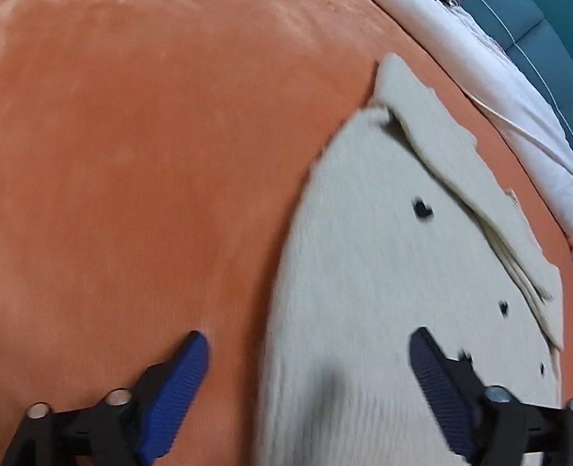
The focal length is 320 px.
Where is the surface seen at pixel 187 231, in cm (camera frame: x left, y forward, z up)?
(4.4, 13.6, 0.1)

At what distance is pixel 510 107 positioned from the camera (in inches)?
29.74

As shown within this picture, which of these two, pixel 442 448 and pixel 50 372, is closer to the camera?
pixel 50 372

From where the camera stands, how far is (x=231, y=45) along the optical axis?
0.21 metres

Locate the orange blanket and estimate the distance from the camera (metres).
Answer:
(104, 145), 0.127 metres

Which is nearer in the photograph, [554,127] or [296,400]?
[296,400]

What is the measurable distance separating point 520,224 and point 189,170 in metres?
0.52

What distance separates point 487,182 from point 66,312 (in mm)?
488

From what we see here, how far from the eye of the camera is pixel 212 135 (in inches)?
6.57

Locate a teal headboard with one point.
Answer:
(564, 32)

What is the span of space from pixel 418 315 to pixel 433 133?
0.24m

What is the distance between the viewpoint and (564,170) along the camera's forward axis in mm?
940

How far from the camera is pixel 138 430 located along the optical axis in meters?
0.06

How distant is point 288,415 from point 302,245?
0.08 m

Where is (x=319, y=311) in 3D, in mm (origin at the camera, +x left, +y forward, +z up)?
(-15, 138, -35)

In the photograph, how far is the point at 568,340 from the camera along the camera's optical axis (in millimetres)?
502

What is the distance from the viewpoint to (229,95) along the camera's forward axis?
0.19m

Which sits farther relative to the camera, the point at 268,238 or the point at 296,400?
the point at 268,238

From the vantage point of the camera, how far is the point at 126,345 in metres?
0.10

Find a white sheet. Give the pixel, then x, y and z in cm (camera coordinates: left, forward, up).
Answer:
(472, 48), at (-52.7, 68.5, 55.1)

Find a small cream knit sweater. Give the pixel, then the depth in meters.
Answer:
[374,324], 0.154 meters
